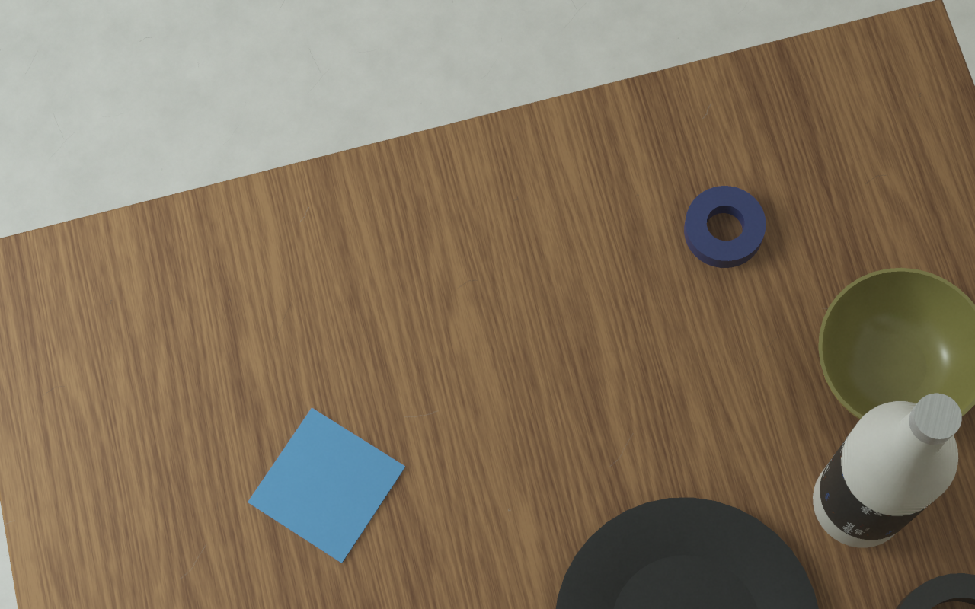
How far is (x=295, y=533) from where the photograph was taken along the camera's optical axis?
1.350 meters

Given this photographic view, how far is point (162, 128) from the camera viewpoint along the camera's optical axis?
2298 mm

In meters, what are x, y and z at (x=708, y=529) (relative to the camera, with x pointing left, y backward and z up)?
(-0.178, -1.322, -0.181)

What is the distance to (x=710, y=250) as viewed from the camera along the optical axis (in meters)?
1.384

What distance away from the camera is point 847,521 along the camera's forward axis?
1.254 metres

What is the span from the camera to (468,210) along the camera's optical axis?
142.6 cm

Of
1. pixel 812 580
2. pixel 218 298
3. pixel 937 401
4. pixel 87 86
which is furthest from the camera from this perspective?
pixel 87 86

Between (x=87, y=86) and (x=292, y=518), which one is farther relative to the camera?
(x=87, y=86)

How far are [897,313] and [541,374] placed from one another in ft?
0.988

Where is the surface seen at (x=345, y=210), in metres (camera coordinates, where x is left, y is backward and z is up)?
(0.124, -1.432, 0.082)

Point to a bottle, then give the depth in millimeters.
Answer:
[888, 470], 1123 millimeters

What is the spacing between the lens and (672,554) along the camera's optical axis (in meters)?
1.325

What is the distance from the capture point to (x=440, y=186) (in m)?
1.434

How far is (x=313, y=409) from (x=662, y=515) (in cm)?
30.3

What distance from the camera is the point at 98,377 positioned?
139.9 cm

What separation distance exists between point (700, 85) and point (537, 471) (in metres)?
0.374

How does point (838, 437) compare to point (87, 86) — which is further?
point (87, 86)

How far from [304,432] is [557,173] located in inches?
12.37
